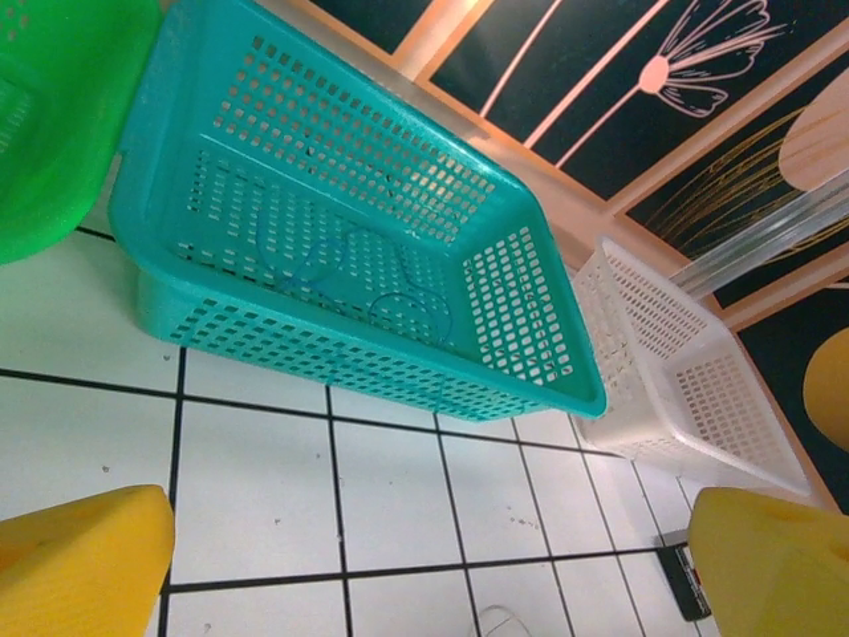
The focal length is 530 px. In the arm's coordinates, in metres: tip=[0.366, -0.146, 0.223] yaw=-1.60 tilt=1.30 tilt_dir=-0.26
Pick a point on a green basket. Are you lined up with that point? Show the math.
Green basket: at (72, 53)
Where the gripper would land, going straight down: below the image
Gap right in the image: about -0.150 m
Gap up in the image: about 0.302 m
Image right, in the arm's axes = (cos(yaw), sin(yaw)) = (cos(-1.60), sin(-1.60)) = (-0.029, -1.000)
Image up, in the arm's axes = (-sin(yaw), cos(yaw)) = (1.000, -0.029)
Move = gap right * image right + gap up * image up = -0.150 * (-0.029, -1.000) + 0.302 * (1.000, -0.029) = (0.306, 0.141) m
New position = tip + move = (0.366, -0.146) + (0.306, 0.141) = (0.672, -0.005) m
Length of the move = sqrt(0.306^2 + 0.141^2) = 0.337 m
Lined up (within 0.02 m)? 0.337 >= 0.02, so no
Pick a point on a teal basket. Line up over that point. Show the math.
Teal basket: at (313, 231)
Where the gripper would land, going straight down: below the image
Gap right in the image: about 0.043 m
Gap up in the image: about 0.320 m
Image right, in the arm's axes = (cos(yaw), sin(yaw)) = (cos(-1.60), sin(-1.60)) = (-0.029, -1.000)
Image up, in the arm's axes = (-sin(yaw), cos(yaw)) = (1.000, -0.029)
Move = gap right * image right + gap up * image up = 0.043 * (-0.029, -1.000) + 0.320 * (1.000, -0.029) = (0.319, -0.052) m
New position = tip + move = (0.366, -0.146) + (0.319, -0.052) = (0.685, -0.198) m
Length of the move = sqrt(0.319^2 + (-0.052)^2) = 0.323 m
Lined up before moving (within 0.02 m)? 0.323 >= 0.02, so no
